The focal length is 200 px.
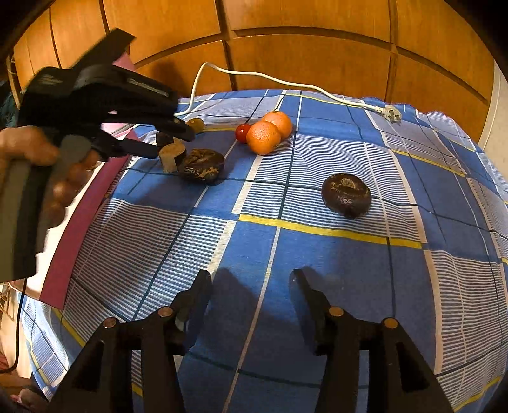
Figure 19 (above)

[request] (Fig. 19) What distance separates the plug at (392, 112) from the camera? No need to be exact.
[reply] About 245 mm
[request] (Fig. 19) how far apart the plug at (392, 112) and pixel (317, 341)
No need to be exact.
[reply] About 388 mm
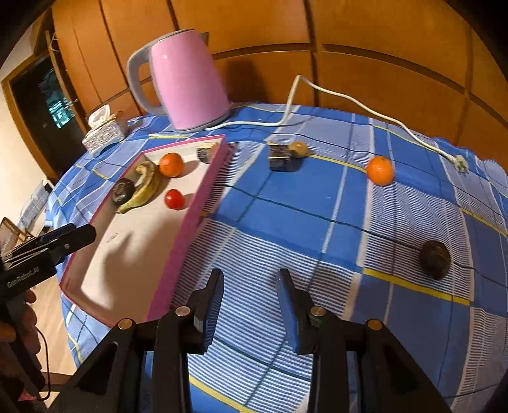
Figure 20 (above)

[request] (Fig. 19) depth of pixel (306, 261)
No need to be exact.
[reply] About 128 mm
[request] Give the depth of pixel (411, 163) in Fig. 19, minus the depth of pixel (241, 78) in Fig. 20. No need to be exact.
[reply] -241 mm
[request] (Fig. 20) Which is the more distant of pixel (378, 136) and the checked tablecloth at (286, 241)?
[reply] Pixel (378, 136)
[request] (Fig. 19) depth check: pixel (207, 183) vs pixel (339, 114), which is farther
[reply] Pixel (339, 114)
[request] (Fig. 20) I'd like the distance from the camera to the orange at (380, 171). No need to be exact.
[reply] About 204 mm
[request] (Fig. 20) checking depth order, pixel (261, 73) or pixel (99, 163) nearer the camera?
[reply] Pixel (261, 73)
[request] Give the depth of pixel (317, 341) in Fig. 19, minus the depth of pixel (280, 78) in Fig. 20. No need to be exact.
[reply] -320 mm
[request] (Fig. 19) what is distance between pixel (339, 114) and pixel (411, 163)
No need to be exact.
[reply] About 150 mm
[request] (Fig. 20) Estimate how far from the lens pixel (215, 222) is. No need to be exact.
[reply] About 215 mm
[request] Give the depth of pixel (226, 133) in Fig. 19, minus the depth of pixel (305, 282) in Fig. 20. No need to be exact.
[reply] 93 mm
